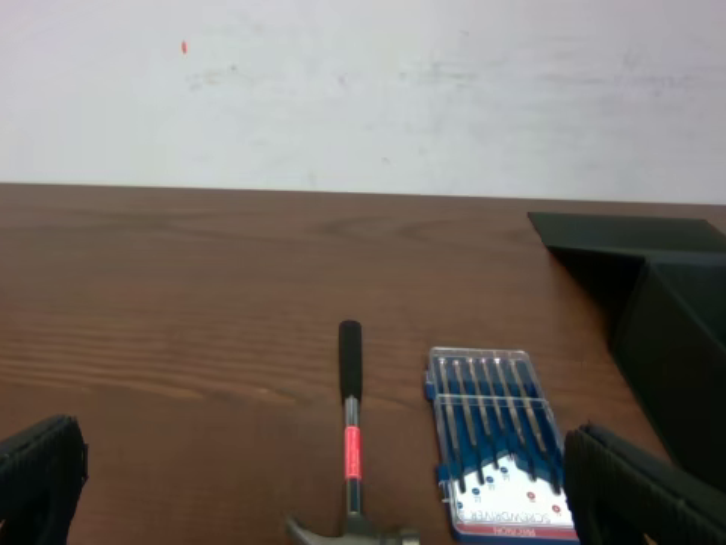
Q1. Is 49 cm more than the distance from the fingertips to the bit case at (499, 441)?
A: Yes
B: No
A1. A

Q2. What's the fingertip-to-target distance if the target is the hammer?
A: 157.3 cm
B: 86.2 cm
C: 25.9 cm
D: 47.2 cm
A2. C

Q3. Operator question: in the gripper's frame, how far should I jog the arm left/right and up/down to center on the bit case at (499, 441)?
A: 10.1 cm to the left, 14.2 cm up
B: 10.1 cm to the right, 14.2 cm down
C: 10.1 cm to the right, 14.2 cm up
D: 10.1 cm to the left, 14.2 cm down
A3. B

